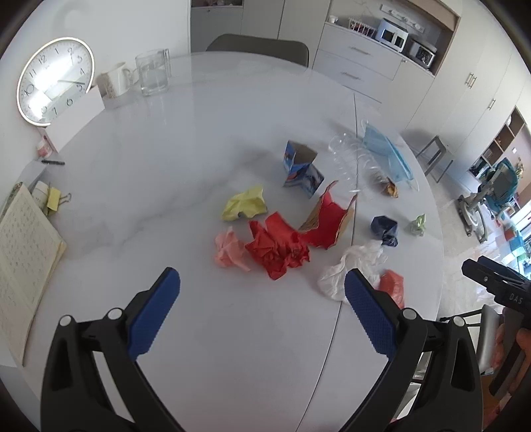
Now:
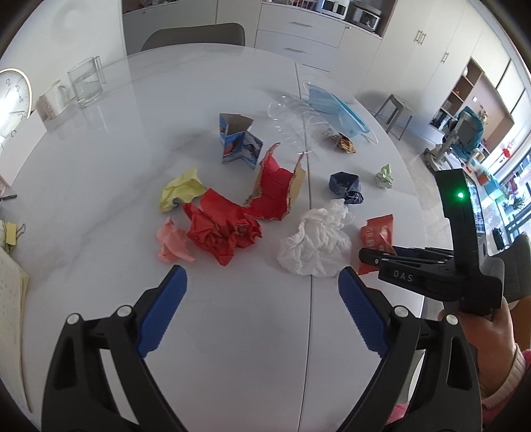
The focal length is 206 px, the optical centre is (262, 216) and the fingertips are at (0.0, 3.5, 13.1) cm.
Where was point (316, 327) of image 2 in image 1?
[335, 346]
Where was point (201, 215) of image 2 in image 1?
[265, 234]
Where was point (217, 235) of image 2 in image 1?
[276, 253]
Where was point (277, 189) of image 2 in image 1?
[327, 221]
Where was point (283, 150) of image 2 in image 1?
[338, 186]
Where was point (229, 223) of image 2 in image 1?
[288, 245]
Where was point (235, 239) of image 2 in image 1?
[289, 260]
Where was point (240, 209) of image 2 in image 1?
[296, 233]
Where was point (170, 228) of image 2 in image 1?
[232, 237]
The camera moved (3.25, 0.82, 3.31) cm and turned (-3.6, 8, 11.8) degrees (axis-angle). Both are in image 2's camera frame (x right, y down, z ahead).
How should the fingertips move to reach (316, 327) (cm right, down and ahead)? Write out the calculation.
In image 1: (335, 346)
Lens distortion: too large to triangulate
Depth by eye ≈ 19.4 cm
Right of the camera ≈ 5.9 cm
Down from the camera ≈ 11.9 cm
From the fingertips = (right, down, depth) − fingertips = (5.9, 11.9, 19.4) − (0.0, 3.5, 13.1) = (5.9, 8.4, 6.3) cm
Between the fingers? no
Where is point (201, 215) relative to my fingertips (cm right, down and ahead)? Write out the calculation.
In image 1: (265, 234)
Lens distortion: small
With the camera's turn undone = (265, 234) rotated by (3.6, -8, -11.8) degrees = (239, 223)
Parallax in x = 239 − 201 = 38 px
Pixels from centre = 239 − 262 = -23 px
Depth = (focal length × move right − pixels from centre × move ahead) ÷ parallax = (206 × 3.25 − (-23) × 3.31) ÷ 38 = (669.5 − (-76.13)) ÷ 38 = 745.63 ÷ 38 = 19.6 cm
Right of the camera = (x − centre x) × depth ÷ focal length = (201 − 262) × 19.6 ÷ 206 = -5.8 cm
Down from the camera = (y − centre y) × depth ÷ focal length = (215 − 216) × 19.6 ÷ 206 = -0.1 cm
From the fingertips = (right, down, depth) − fingertips = (-5.8, -0.1, 19.6) − (0.0, 3.5, 13.1) = (-5.8, -3.6, 6.5) cm
Between the fingers? no
